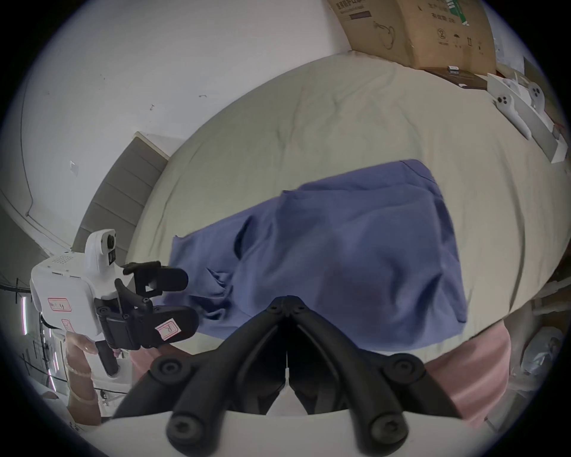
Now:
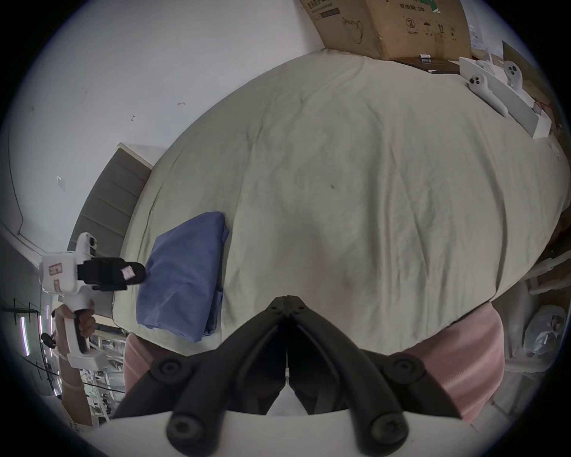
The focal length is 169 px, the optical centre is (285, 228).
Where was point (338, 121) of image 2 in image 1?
[376, 129]
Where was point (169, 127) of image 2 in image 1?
[189, 119]
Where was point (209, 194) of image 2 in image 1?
[235, 191]
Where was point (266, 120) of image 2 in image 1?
[297, 119]
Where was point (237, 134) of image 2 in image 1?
[265, 132]
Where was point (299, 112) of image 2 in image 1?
[333, 115]
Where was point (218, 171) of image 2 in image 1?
[246, 169]
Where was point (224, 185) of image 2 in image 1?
[254, 183]
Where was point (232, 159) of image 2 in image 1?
[261, 157]
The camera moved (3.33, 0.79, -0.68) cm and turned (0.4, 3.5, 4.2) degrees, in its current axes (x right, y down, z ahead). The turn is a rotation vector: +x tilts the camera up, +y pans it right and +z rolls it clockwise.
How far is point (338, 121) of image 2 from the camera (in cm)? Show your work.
In image 1: (376, 129)
Lens distortion: too large to triangulate
Depth ≈ 22.9 cm
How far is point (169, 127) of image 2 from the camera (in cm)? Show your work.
In image 1: (189, 119)
Lens distortion: too large to triangulate
Depth ≈ 84.8 cm
